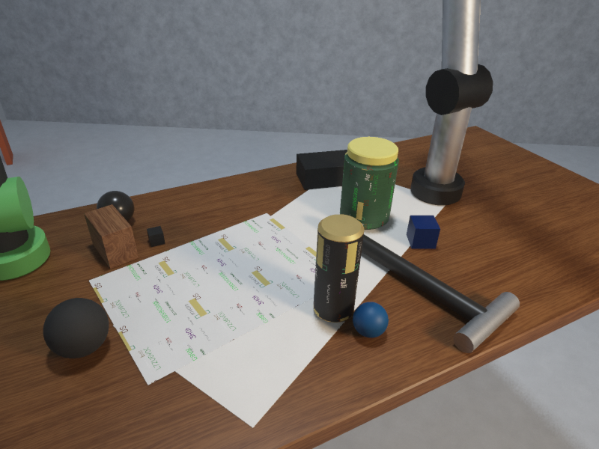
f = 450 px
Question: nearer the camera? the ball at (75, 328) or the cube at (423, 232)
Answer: the ball

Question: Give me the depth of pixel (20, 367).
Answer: roughly 50 cm

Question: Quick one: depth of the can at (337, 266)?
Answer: roughly 51 cm

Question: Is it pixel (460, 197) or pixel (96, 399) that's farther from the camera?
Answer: pixel (460, 197)

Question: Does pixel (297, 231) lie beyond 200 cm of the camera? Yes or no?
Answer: no

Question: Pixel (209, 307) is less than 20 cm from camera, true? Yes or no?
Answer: no

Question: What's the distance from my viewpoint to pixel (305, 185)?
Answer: roughly 84 cm

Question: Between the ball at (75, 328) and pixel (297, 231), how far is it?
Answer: roughly 36 cm

